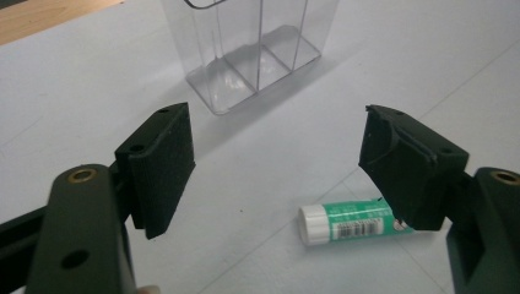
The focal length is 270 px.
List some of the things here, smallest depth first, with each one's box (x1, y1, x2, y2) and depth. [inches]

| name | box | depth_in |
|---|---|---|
| green glue stick | [298, 198, 413, 245] | 6.5 |
| clear plastic container | [162, 0, 338, 114] | 7.0 |

